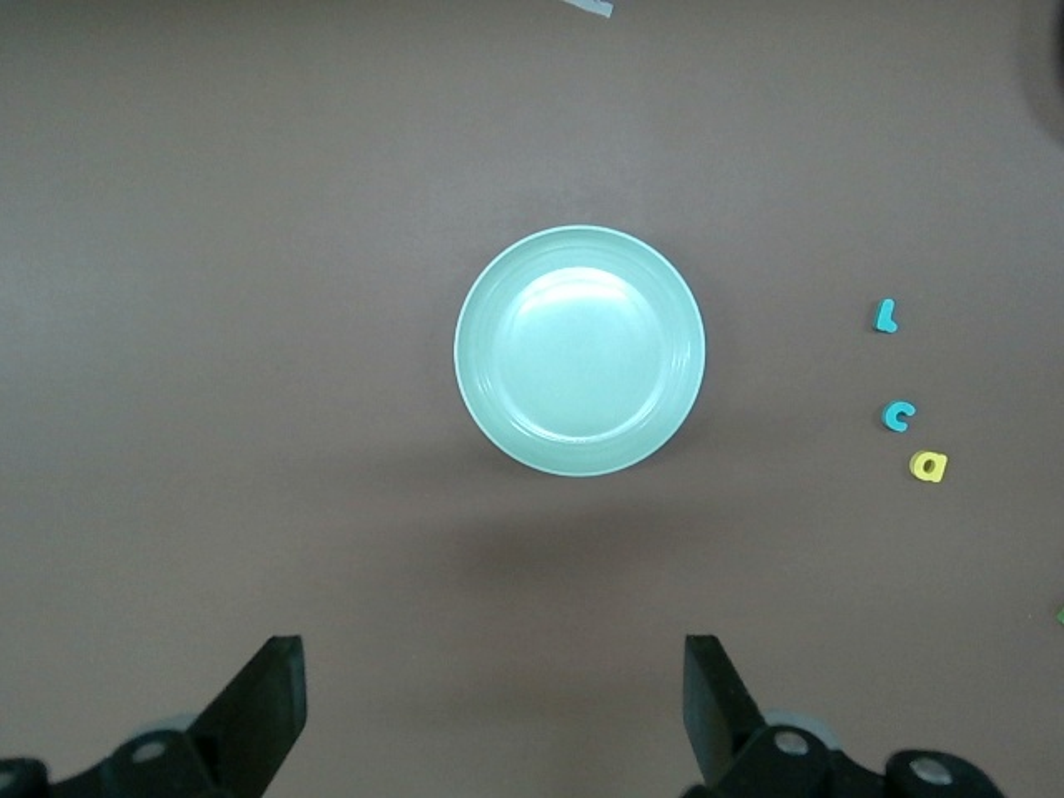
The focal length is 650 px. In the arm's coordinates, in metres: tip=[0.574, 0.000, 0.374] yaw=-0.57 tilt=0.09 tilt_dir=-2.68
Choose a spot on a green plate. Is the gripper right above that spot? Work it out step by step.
Green plate: at (577, 336)
Going straight down, the gripper lands at: (546, 406)
Offset right in the image ≈ 0.026 m
Offset up in the image ≈ 0.057 m
Image right, in the arm's axes = (cos(yaw), sin(yaw)) = (cos(-0.57), sin(-0.57)) = (0.842, -0.540)
Image up, in the arm's axes = (-sin(yaw), cos(yaw)) = (0.540, 0.842)
Move = offset right × image right + offset up × image up = 0.026 × (0.842, -0.540) + 0.057 × (0.540, 0.842) = (0.053, 0.034) m
Goal = tip + move = (0.574, 0.000) + (0.053, 0.034) = (0.627, 0.034) m
Distance to move = √(0.053² + 0.034²) = 0.063 m
Lined up (within 0.02 m)? 0.063 ≥ 0.02, so no
